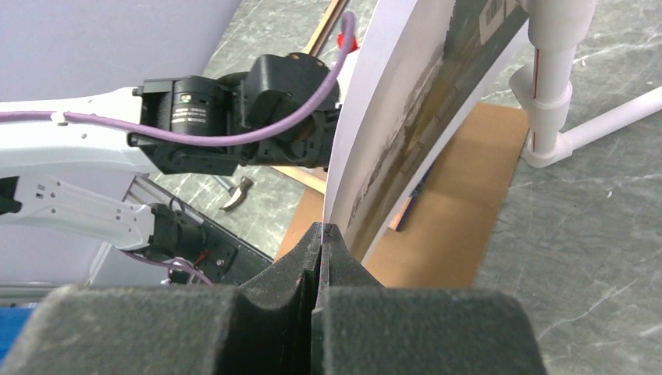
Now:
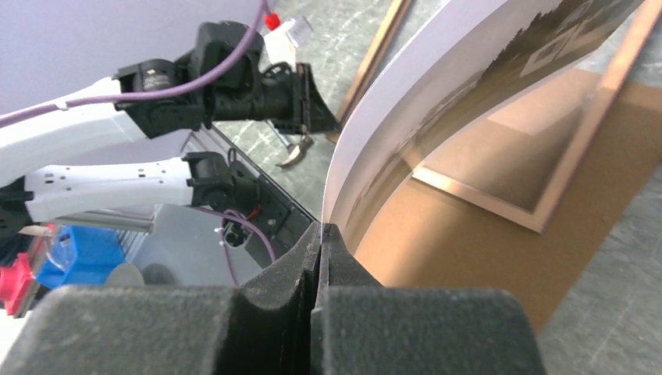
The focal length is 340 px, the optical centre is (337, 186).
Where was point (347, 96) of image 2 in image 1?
hidden
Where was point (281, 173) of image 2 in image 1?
[225, 216]
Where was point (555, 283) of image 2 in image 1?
[468, 266]
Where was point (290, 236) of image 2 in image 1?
[239, 273]
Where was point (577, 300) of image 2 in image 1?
[486, 276]
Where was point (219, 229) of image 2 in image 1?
[166, 280]
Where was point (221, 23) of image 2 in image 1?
moved
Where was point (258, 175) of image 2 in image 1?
[201, 221]
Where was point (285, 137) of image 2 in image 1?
[225, 182]
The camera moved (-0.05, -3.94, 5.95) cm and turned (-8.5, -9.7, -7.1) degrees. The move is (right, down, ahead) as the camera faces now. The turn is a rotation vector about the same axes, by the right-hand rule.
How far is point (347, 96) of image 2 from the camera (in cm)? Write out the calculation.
Match in image 1: hidden, so can't triangulate
Estimated depth ~ 58.8 cm
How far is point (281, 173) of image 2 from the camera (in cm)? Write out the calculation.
Match in image 1: (225, 216)
Lens distortion: small
Corrected for the turn = (225, 216) rotated by (8.5, 9.7, 7.1) degrees = (286, 155)
Shift in y = 155 - 173 = -18 px
Pixels from centre = 155 - 186 = -31 px
Depth = (focal length * move down - pixels from centre * move ahead) / shift = (340 * (-3.94) - (-31) * 5.95) / (-18) = (-1339.6 - (-184.45)) / (-18) = -1155.15 / (-18) = 64.2 cm
